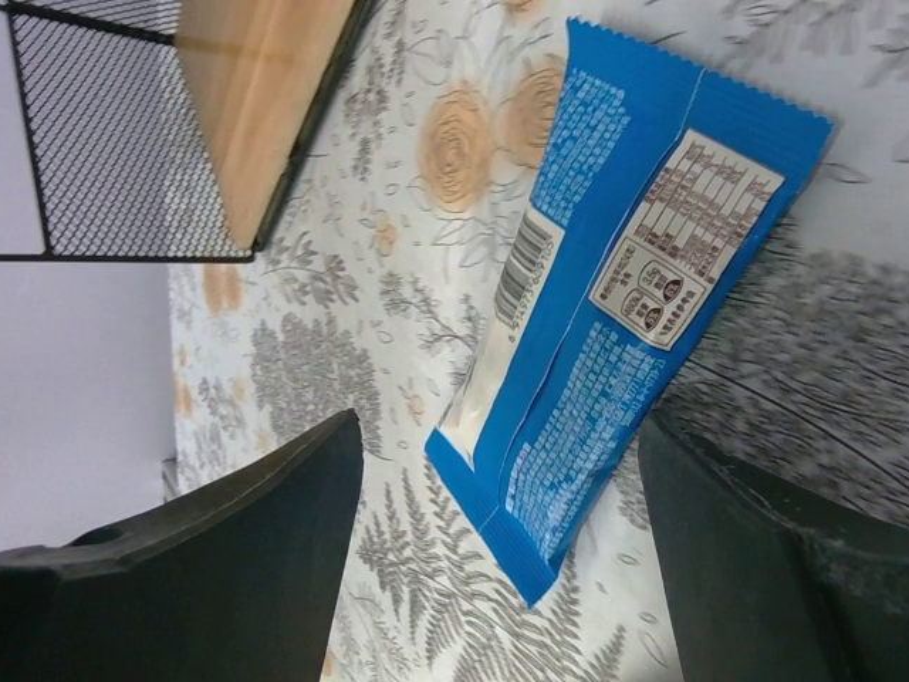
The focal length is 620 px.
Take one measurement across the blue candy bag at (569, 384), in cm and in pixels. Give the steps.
True size ≈ 14.4 cm
Edges: (497, 558), (704, 67)
Apparent size = sqrt((704 - 497)^2 + (558 - 67)^2) = 533 px
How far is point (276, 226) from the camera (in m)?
0.317
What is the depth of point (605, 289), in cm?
14.7
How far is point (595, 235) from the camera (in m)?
0.147
